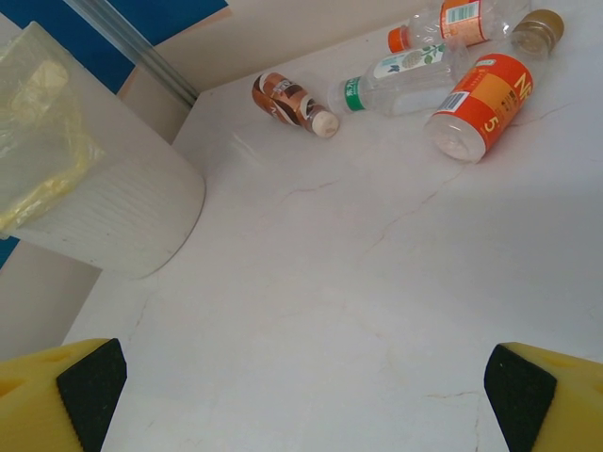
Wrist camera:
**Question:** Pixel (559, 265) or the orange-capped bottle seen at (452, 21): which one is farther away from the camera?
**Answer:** The orange-capped bottle seen at (452, 21).

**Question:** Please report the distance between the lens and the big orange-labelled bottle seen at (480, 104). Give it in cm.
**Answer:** About 30.9 cm.

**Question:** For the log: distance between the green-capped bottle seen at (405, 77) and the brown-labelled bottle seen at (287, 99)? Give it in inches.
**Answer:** About 6.9 in.

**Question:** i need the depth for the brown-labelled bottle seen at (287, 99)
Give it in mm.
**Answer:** About 509 mm.

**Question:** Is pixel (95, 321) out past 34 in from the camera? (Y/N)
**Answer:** N.

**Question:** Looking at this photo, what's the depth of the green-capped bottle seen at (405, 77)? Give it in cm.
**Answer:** About 39.0 cm.

